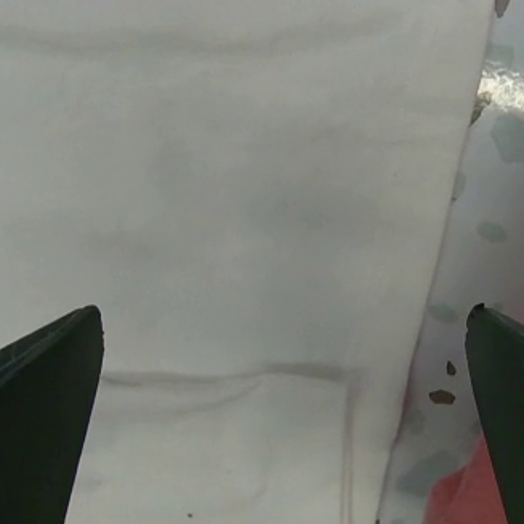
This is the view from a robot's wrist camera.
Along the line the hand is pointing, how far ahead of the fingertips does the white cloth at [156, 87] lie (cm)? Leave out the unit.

10.7

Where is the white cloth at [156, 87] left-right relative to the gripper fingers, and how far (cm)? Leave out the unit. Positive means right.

-4.6

